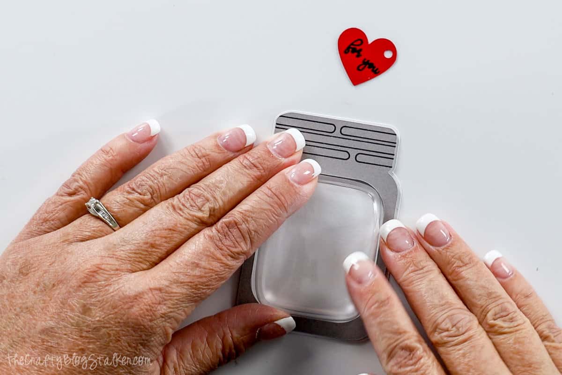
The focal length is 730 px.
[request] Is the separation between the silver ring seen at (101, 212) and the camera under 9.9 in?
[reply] no
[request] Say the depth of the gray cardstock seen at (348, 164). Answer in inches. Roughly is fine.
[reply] 14
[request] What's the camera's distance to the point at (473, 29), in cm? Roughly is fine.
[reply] 35
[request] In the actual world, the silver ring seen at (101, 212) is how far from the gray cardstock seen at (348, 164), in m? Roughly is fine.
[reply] 0.12
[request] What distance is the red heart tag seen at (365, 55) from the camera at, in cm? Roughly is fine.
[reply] 35
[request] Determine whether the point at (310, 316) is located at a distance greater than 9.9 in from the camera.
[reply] yes
